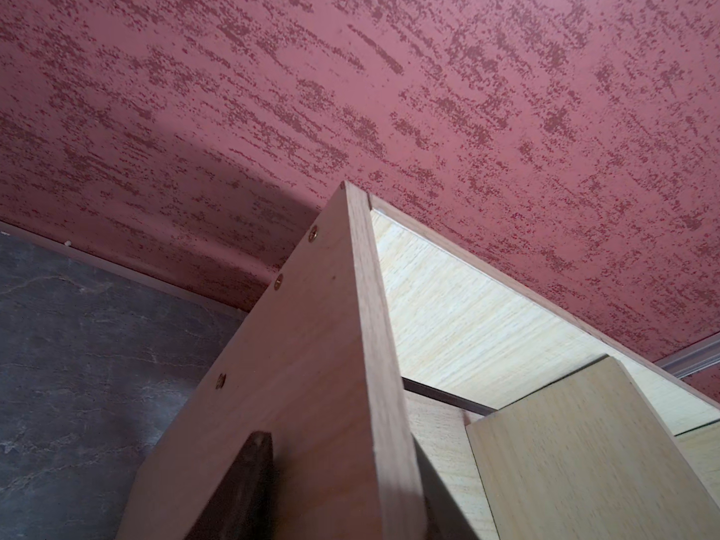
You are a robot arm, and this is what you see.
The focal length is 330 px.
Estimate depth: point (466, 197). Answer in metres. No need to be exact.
0.43
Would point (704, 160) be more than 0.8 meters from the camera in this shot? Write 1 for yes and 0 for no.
0
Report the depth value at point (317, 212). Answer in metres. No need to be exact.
0.42
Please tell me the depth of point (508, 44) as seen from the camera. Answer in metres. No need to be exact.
0.32
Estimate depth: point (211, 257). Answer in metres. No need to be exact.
0.46
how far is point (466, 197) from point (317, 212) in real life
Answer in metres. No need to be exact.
0.19
